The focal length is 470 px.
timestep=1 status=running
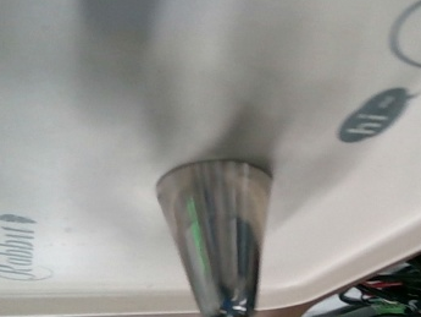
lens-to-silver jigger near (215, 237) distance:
15 cm
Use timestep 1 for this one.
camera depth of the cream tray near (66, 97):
12 cm
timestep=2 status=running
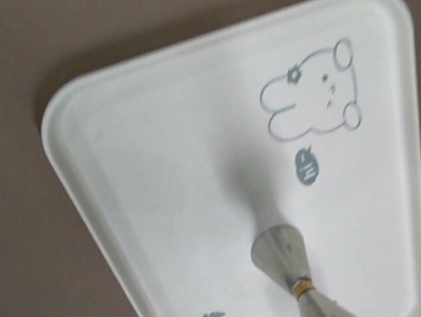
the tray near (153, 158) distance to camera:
29 cm
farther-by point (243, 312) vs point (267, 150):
5 cm
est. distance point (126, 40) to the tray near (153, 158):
7 cm
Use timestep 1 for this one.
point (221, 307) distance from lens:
14 cm
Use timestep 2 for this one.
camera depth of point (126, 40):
26 cm
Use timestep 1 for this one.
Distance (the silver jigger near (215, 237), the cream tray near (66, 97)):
6 cm
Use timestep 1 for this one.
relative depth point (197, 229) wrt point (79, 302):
-13 cm
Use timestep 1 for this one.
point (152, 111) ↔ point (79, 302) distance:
18 cm
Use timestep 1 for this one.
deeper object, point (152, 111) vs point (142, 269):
Point (142, 269)
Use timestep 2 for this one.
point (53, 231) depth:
30 cm
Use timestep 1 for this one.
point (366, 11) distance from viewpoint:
10 cm
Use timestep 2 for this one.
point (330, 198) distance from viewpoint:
33 cm
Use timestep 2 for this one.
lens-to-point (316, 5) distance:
27 cm
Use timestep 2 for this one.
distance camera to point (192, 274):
33 cm
